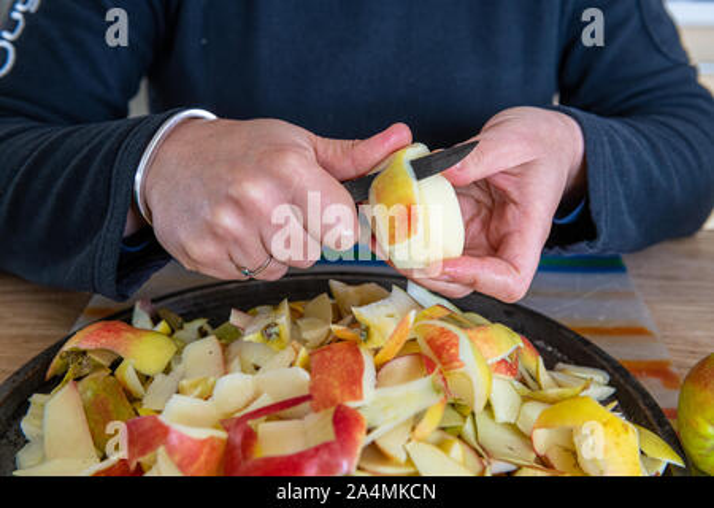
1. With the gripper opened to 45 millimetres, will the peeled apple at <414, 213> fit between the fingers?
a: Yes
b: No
b
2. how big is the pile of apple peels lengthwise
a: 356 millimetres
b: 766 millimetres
a
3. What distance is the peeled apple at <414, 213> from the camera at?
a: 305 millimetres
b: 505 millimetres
b
